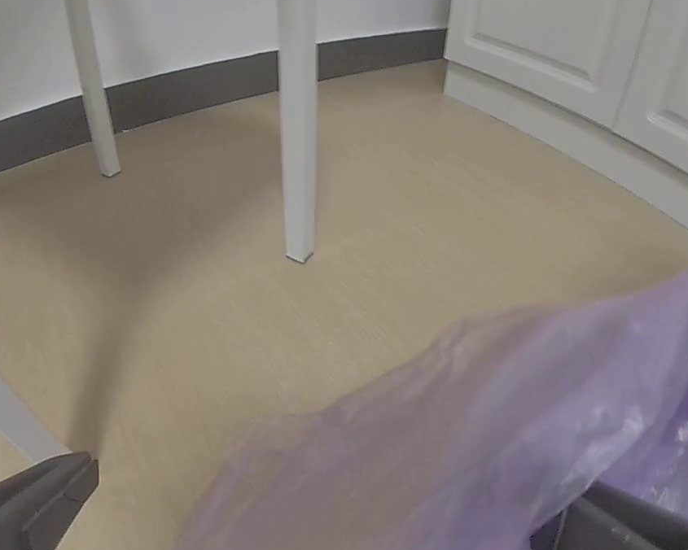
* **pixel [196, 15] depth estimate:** 675 mm
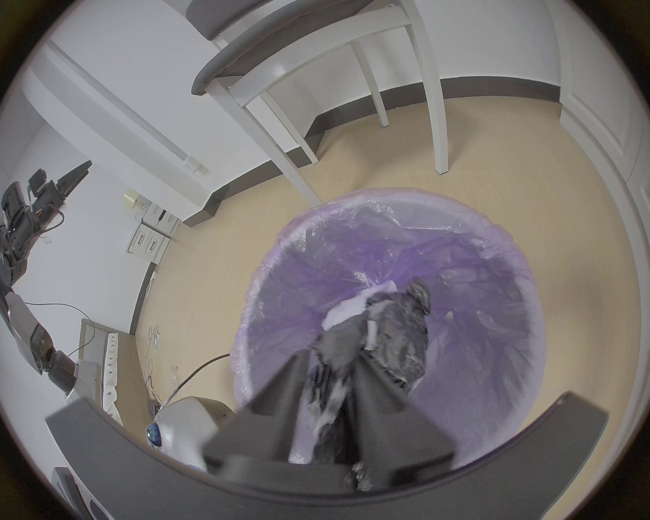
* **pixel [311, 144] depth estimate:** 677 mm
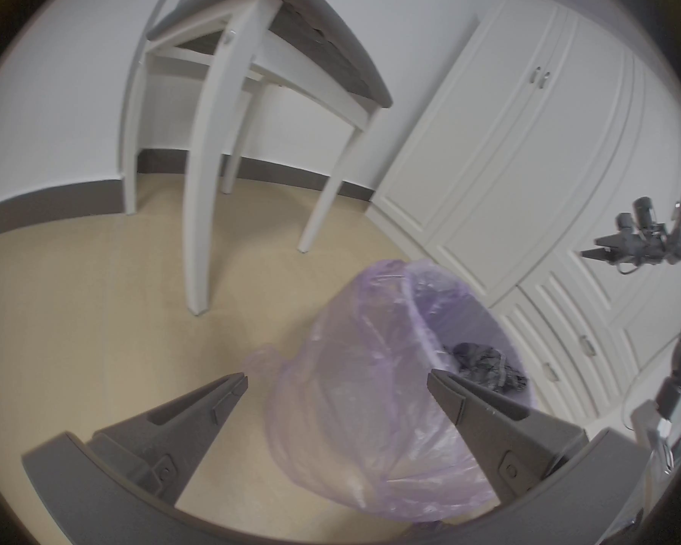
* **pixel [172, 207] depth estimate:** 428 mm
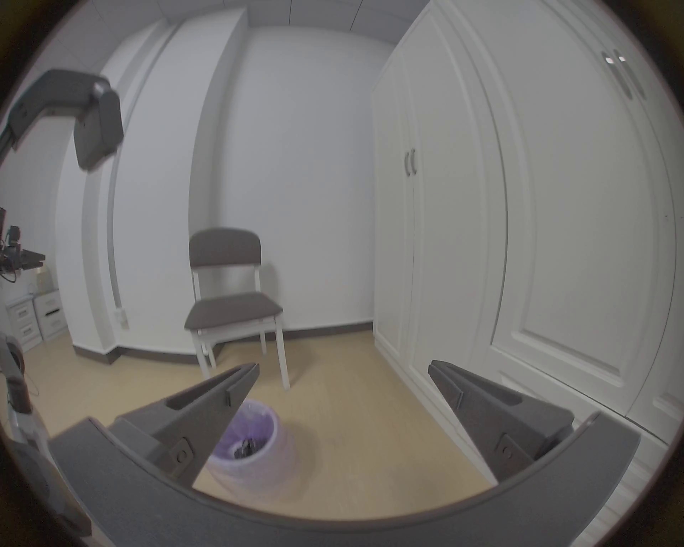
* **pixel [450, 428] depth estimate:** 497 mm
